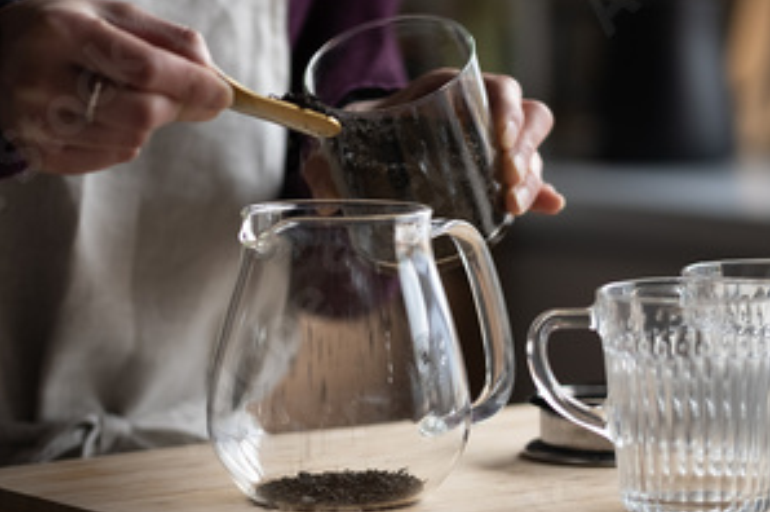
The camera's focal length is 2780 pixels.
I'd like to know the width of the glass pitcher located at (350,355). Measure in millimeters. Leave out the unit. 125
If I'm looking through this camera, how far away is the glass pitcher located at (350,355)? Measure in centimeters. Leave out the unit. 118.1
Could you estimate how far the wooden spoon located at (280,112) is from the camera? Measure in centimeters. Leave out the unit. 123.5
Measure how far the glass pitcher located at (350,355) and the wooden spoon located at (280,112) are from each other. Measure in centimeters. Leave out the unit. 12.4
